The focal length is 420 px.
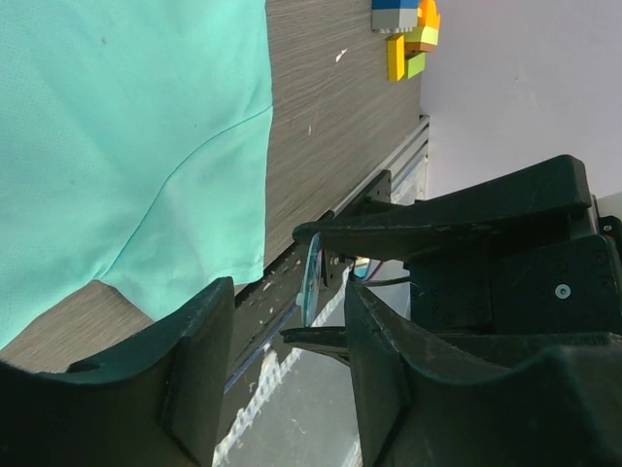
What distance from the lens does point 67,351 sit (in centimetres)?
21.5

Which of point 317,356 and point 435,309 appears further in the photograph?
point 317,356

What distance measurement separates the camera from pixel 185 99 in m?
0.246

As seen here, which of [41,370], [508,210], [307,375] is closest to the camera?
[508,210]

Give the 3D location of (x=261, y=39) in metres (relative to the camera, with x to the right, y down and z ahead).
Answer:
(-0.034, -0.134, 0.288)

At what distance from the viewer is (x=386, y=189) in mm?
585

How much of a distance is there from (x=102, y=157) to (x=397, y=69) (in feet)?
1.388

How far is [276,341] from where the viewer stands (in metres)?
0.408

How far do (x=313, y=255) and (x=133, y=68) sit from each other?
135 mm

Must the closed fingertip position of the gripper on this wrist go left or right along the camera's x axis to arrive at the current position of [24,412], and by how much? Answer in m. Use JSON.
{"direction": "left", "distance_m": 0.017}

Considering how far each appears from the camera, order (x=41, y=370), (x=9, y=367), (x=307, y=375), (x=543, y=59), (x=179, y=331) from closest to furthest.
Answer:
(x=9, y=367), (x=179, y=331), (x=41, y=370), (x=307, y=375), (x=543, y=59)

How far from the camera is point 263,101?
304mm

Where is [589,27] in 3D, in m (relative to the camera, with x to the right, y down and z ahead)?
(0.368, -0.272, 0.566)

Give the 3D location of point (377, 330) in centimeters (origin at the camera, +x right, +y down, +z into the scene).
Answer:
(1.5, 2.2, 9.5)

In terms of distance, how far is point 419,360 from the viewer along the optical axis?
0.076m

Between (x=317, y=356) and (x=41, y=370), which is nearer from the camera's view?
(x=41, y=370)

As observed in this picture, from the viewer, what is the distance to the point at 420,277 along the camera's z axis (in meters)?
0.226

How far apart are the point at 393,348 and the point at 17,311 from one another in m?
0.177

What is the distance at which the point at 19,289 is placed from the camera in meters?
0.181

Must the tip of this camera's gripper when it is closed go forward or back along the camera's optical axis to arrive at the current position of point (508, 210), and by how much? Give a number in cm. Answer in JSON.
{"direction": "forward", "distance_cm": 2.5}

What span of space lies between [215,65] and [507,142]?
0.567 m

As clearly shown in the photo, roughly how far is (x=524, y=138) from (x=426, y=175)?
17.4 cm

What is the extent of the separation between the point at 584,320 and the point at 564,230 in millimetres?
38

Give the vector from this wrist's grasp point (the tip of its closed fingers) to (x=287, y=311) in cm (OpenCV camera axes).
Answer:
(-1.5, 6.0, 27.5)

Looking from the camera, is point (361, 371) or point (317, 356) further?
point (317, 356)

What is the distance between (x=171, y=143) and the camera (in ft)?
0.795

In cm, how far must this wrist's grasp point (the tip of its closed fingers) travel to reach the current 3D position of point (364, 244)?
6.7
